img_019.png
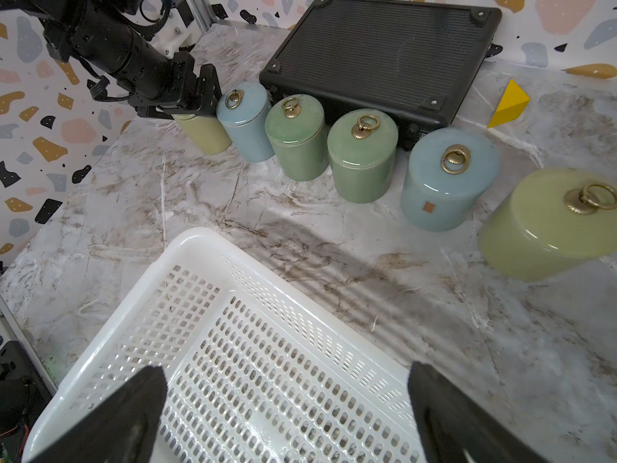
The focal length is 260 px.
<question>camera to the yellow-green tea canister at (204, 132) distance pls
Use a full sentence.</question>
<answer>The estimated depth of the yellow-green tea canister at (204, 132) from the camera is 0.410m.</answer>
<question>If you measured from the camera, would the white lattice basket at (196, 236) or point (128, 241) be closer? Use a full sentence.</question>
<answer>Comparing how far the white lattice basket at (196, 236) and point (128, 241) are from the camera, the nearer is the white lattice basket at (196, 236).</answer>
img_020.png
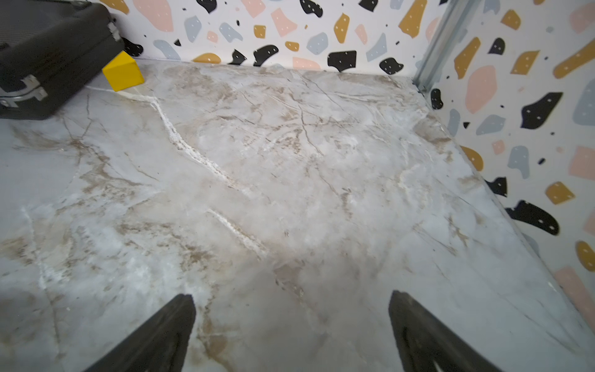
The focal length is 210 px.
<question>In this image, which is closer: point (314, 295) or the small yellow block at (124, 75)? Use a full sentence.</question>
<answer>Measured from the camera, the closer of point (314, 295) and the small yellow block at (124, 75) is point (314, 295).</answer>
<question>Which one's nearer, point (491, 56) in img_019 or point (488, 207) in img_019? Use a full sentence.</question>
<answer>Of point (488, 207) in img_019 and point (491, 56) in img_019, the one nearer the lens is point (488, 207) in img_019.</answer>
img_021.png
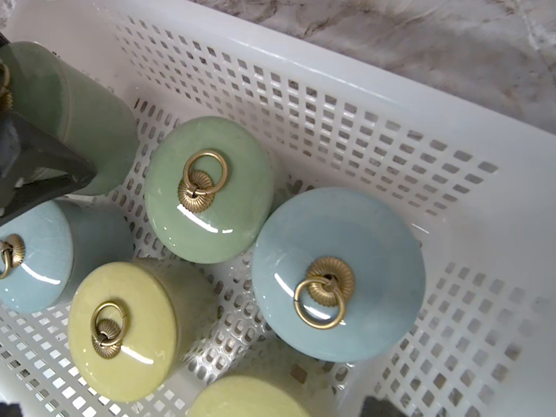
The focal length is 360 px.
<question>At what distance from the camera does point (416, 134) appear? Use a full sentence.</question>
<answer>The distance from the camera to point (416, 134) is 0.186m.</answer>
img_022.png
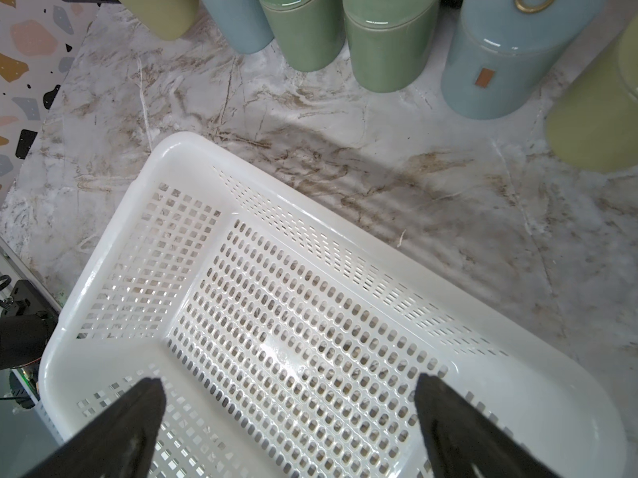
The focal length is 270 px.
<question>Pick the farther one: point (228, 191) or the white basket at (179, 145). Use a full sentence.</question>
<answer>Comparing how far point (228, 191) and the white basket at (179, 145) are from the camera, the farther is point (228, 191).</answer>
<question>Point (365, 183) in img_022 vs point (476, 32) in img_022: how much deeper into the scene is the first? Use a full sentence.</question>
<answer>The depth gap between point (476, 32) in img_022 and the farther point (365, 183) in img_022 is 0.089m.</answer>
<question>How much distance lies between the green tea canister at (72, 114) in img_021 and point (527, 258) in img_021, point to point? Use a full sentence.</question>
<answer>The 3D distance between the green tea canister at (72, 114) in img_021 and point (527, 258) in img_021 comes to 0.228m.</answer>
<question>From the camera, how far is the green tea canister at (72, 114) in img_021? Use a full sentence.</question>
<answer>In camera coordinates, the green tea canister at (72, 114) in img_021 has a depth of 0.173m.</answer>
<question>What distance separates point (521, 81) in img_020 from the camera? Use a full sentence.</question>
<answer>The distance from the camera to point (521, 81) in img_020 is 0.266m.</answer>
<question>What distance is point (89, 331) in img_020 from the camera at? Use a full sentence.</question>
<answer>Point (89, 331) in img_020 lies at roughly 0.135m from the camera.</answer>
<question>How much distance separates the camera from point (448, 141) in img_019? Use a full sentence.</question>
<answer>The photo places point (448, 141) in img_019 at a depth of 0.275m.</answer>
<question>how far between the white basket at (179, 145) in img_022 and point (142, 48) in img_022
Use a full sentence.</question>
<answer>The distance separating the white basket at (179, 145) in img_022 and point (142, 48) in img_022 is roughly 0.308m.</answer>
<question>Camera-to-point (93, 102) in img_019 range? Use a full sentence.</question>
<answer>The camera is separated from point (93, 102) in img_019 by 0.528m.</answer>
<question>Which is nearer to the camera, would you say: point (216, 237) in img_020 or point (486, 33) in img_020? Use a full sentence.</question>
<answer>For point (216, 237) in img_020 versus point (486, 33) in img_020, closer to the camera is point (216, 237) in img_020.</answer>
